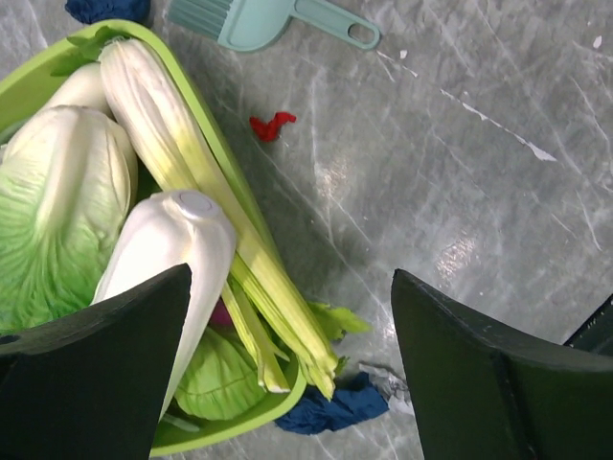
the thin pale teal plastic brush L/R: Left
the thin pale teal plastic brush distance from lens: 34 centimetres
